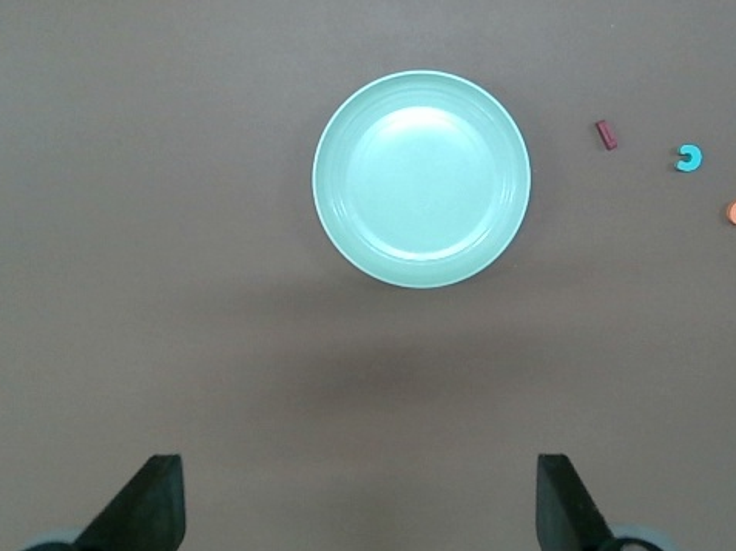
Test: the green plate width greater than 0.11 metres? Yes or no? Yes.
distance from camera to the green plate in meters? Close to 0.56 metres.
